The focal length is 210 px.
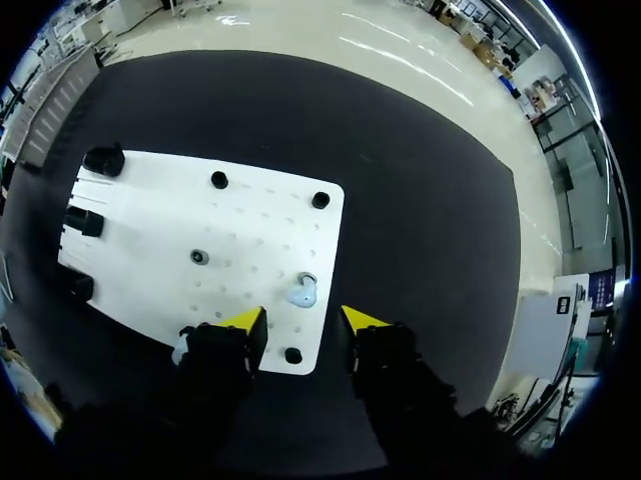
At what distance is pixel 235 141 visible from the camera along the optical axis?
0.550ft

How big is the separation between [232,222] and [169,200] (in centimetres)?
6.1

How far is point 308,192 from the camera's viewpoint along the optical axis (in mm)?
169

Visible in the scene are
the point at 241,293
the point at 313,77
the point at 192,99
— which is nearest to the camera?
the point at 241,293

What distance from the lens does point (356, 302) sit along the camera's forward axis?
164 millimetres

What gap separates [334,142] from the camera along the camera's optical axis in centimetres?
18.5

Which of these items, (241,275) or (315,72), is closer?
(241,275)

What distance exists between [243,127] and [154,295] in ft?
0.54

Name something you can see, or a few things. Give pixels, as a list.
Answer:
- pale blue earbud (301, 292)

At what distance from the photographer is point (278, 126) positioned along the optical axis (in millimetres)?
178

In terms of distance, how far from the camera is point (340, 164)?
0.18 meters

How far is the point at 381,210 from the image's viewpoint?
0.597ft

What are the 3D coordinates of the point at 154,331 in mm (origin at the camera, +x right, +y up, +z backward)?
(-126, -80, -126)

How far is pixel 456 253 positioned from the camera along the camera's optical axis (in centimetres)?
19.4

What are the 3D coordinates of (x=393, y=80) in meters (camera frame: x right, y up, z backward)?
(0.119, 0.217, -0.223)

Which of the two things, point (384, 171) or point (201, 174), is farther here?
point (384, 171)

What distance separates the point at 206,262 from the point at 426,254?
0.20m
